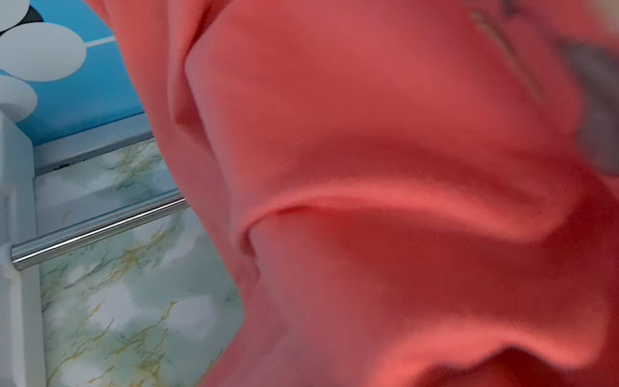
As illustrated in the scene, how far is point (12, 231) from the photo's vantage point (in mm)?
326

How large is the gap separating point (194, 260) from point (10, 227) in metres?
0.119

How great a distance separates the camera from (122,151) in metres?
0.395

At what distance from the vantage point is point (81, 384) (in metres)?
0.325

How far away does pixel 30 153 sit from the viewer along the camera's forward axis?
36.5 centimetres

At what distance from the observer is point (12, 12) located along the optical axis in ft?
1.010

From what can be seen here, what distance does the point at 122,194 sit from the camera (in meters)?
0.369

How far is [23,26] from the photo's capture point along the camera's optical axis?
1.048 ft

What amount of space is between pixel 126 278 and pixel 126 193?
61 mm

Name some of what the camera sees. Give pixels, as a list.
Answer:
- coral t-shirt (389, 142)

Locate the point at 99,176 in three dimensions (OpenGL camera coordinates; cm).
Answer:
(-16.5, 1.7, -37.9)

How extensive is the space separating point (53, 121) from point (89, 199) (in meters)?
0.080

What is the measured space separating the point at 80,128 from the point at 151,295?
0.163 meters

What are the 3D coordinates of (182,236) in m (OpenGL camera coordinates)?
(-0.095, -0.027, -0.365)

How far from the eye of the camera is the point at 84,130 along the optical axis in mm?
410
